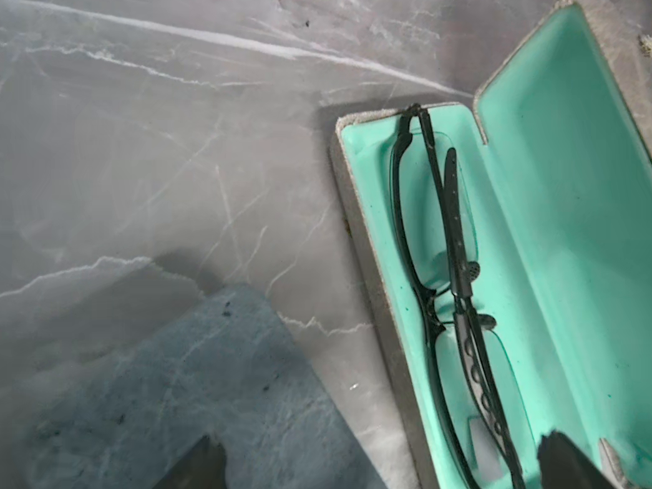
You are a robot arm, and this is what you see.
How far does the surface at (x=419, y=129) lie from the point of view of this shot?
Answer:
It's about 0.165 metres away.
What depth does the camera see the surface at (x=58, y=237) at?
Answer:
Close to 0.155 metres.
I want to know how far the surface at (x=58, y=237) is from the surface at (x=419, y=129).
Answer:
Estimated: 0.131 metres.
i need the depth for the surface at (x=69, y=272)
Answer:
Roughly 0.153 metres from the viewpoint.
